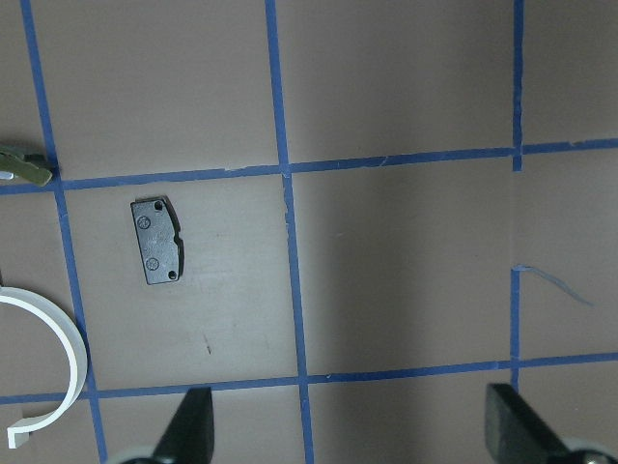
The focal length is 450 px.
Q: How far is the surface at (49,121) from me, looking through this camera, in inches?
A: Around 17.9 inches.
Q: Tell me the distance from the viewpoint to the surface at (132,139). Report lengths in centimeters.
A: Around 46.0 centimeters.
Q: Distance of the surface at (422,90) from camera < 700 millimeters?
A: Yes.
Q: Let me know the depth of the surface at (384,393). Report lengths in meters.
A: Around 0.513 meters.
